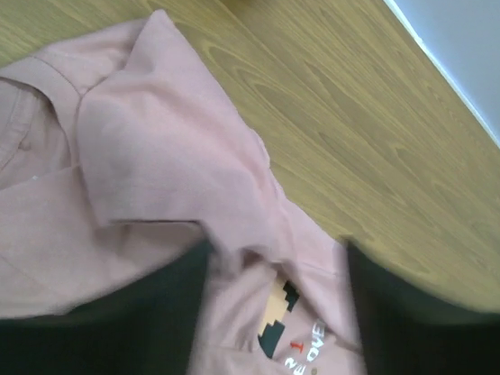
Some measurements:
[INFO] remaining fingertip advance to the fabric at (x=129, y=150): 112 mm.
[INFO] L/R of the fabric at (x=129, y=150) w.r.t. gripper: Left.
